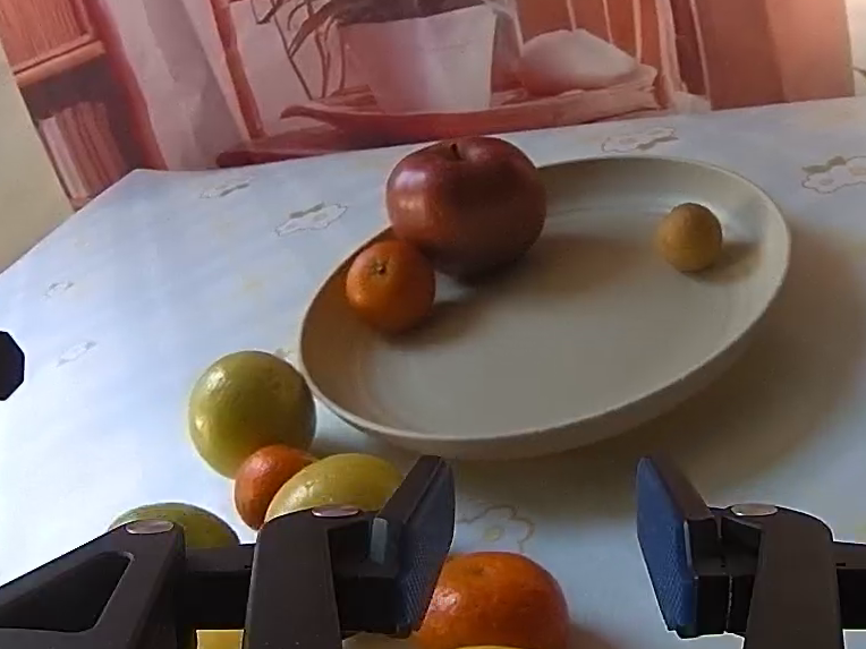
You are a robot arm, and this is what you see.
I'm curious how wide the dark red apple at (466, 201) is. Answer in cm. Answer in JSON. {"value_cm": 6.9}
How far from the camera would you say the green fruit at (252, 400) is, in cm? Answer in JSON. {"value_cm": 28.4}
